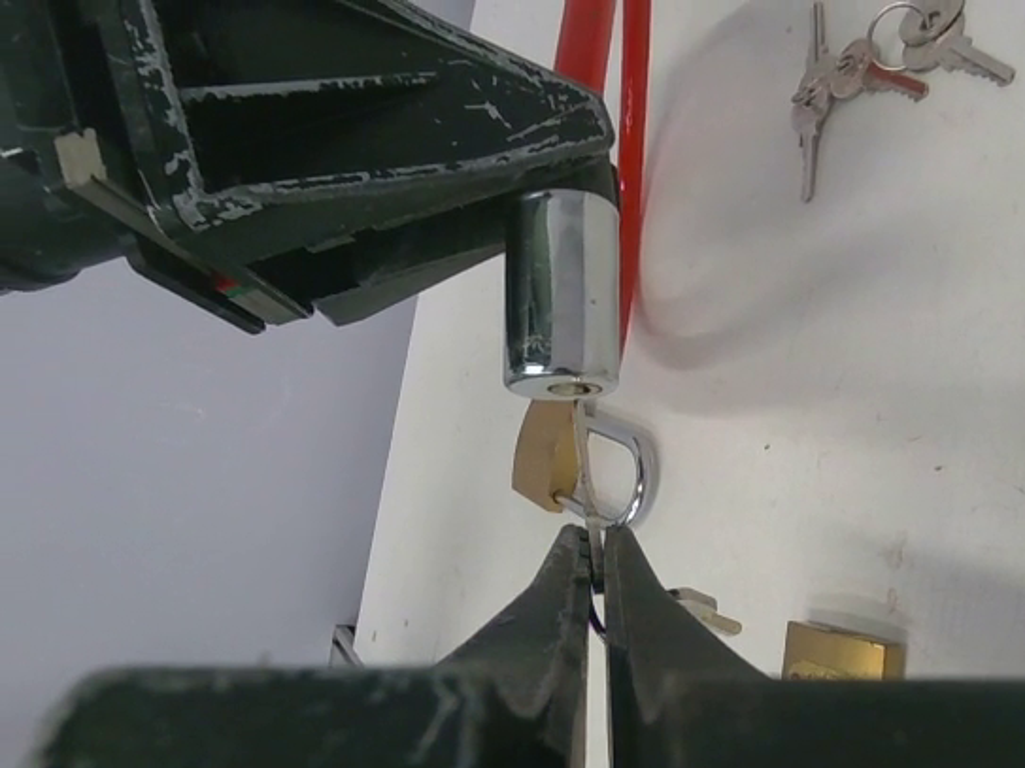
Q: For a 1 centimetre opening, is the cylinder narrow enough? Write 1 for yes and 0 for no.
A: 0
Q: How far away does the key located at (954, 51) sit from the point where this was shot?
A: 22.0 centimetres
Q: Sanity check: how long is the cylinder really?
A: 4.4 centimetres
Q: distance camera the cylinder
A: 15.3 centimetres
